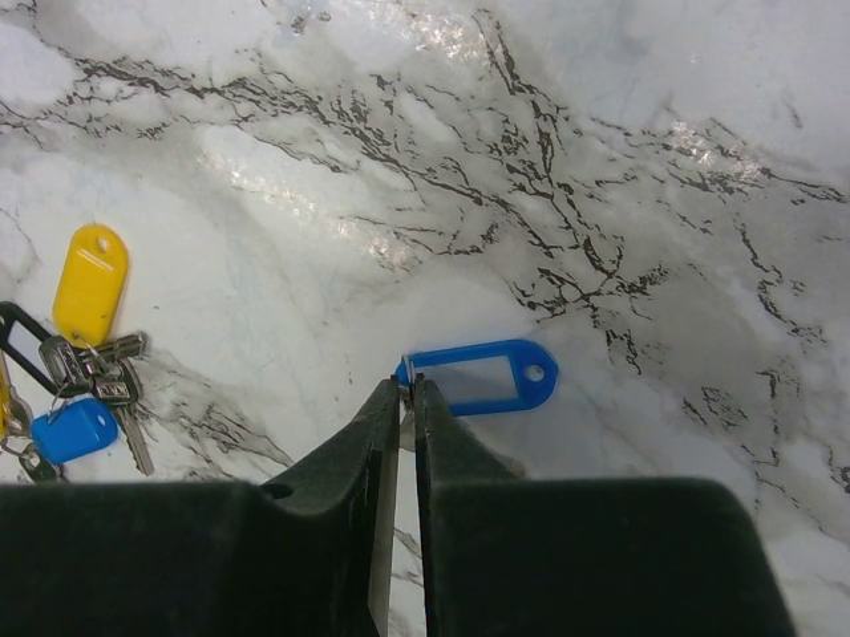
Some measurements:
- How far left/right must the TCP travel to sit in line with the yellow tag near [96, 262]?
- Left 110mm
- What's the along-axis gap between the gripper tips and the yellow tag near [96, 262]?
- Roughly 52mm
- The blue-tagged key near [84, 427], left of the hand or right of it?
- Left
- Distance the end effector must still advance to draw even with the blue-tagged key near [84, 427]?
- Roughly 23mm
